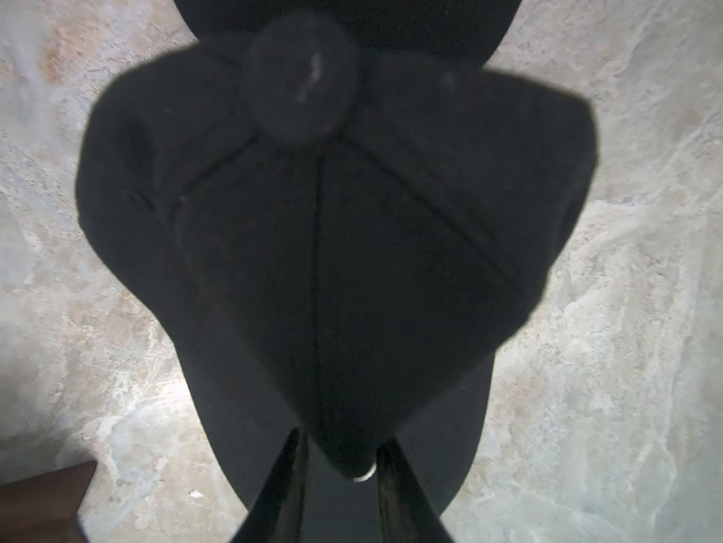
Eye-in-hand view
Estimate how far from the lens the surface at (681, 272) is. about 7.0 in
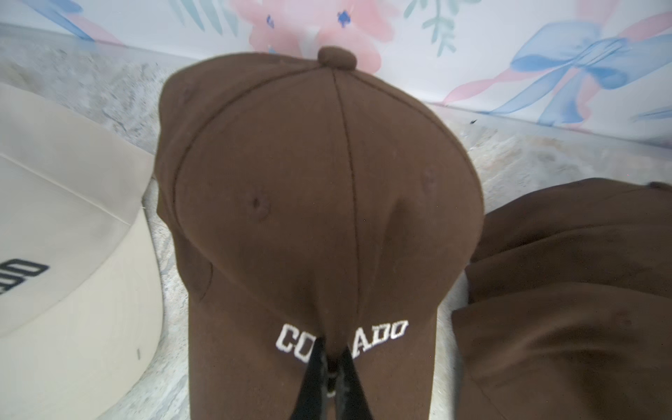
Estimate how far from the lens the surface at (61, 26) is. about 9.3 in
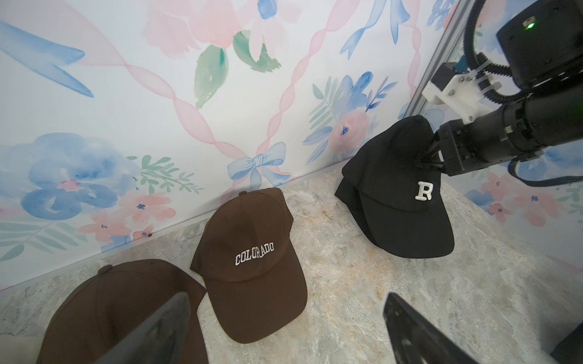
Estimate how far from the lens the surface at (296, 339) is. about 12.3 in
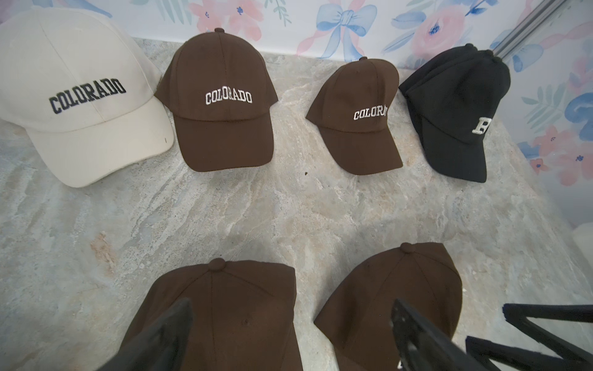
Estimate how far from the lens the surface at (515, 125) is. about 24.1 in
